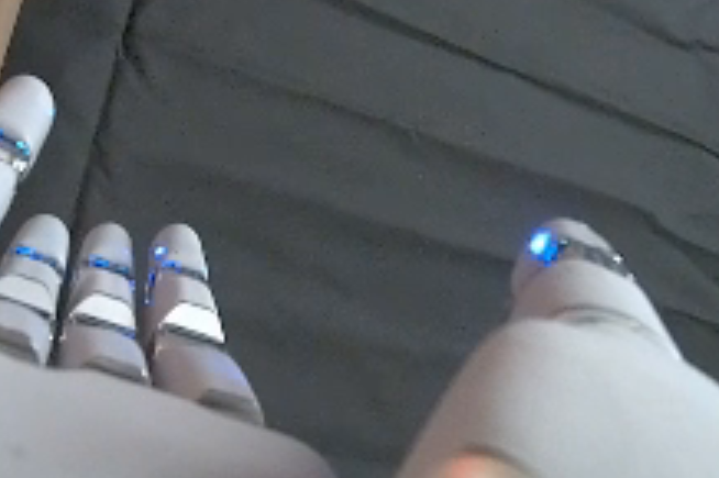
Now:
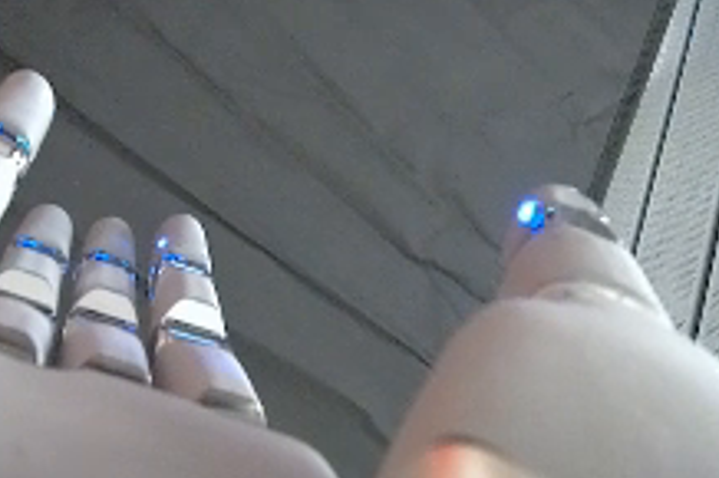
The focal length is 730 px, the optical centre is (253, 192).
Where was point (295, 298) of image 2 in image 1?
[555, 114]
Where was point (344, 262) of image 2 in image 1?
[600, 65]
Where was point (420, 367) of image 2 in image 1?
[705, 157]
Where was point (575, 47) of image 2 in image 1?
out of view
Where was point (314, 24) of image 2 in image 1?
out of view
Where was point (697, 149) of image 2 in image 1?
out of view
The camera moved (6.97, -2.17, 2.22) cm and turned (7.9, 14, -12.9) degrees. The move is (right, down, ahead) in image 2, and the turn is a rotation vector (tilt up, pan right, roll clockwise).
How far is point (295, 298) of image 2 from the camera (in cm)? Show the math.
In image 1: (555, 114)
Lens distortion: small, but non-square pixels can throw off triangulation
Depth by eye ≈ 75.3 cm
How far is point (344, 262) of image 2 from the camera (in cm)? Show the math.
In image 1: (600, 65)
Lens distortion: small, but non-square pixels can throw off triangulation
Depth by eye ≈ 78.7 cm
